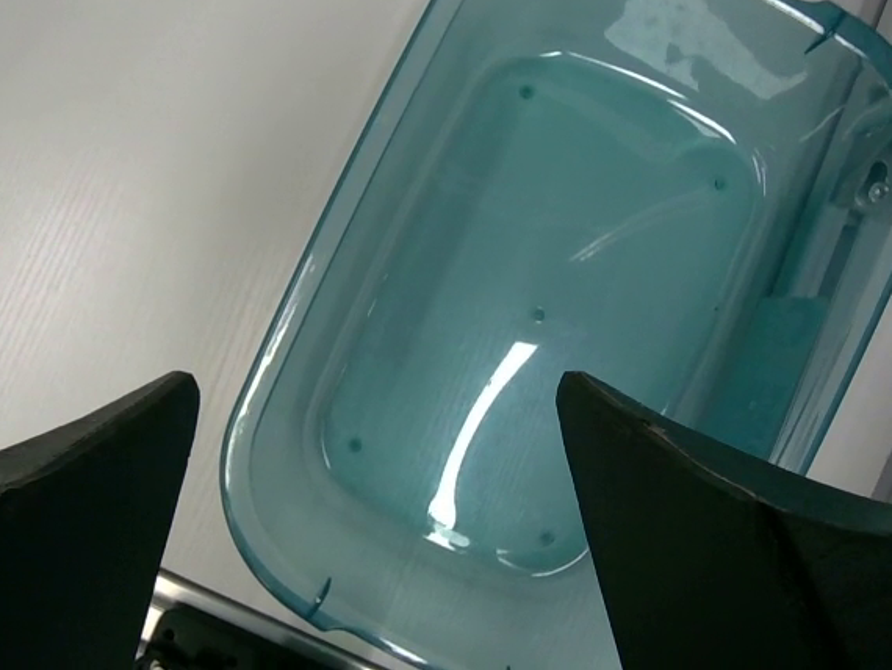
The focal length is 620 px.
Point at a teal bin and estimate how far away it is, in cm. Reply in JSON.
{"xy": [615, 174], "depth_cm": 36.7}
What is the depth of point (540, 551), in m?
0.365
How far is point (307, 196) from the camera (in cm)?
36.9
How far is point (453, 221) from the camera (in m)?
0.369
